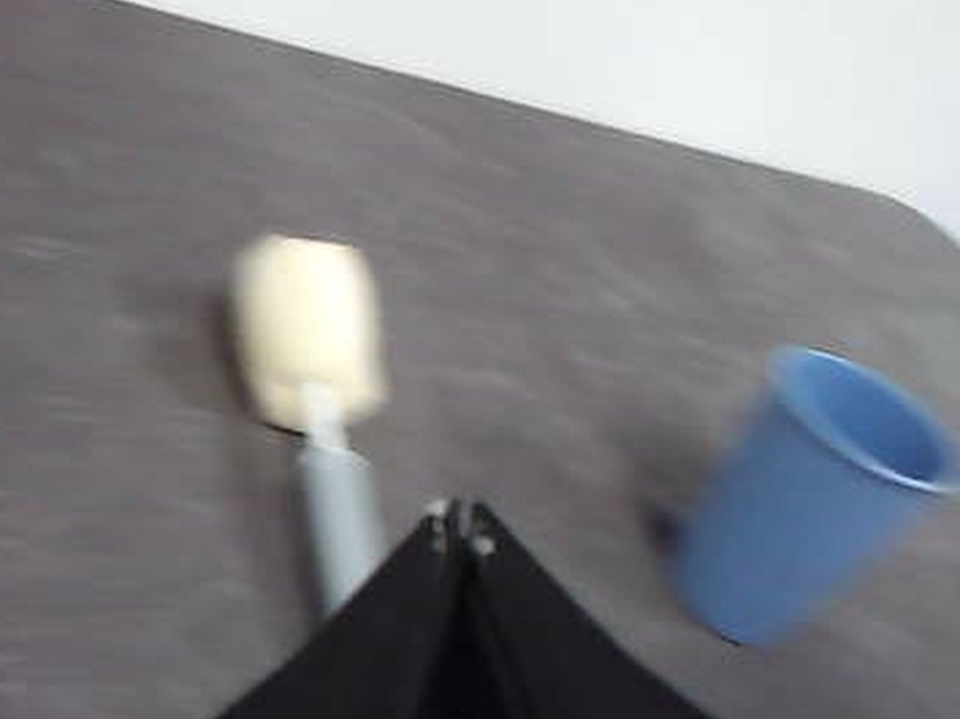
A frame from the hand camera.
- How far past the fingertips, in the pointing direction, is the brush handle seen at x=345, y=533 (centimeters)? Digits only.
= 25.6
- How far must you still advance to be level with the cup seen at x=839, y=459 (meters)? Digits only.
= 0.297
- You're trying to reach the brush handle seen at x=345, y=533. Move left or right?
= left
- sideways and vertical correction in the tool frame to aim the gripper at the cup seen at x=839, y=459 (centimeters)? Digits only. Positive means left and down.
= (-14.2, 14.7)
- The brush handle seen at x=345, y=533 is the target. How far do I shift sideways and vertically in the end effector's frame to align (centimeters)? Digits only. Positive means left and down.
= (3.9, 15.4)
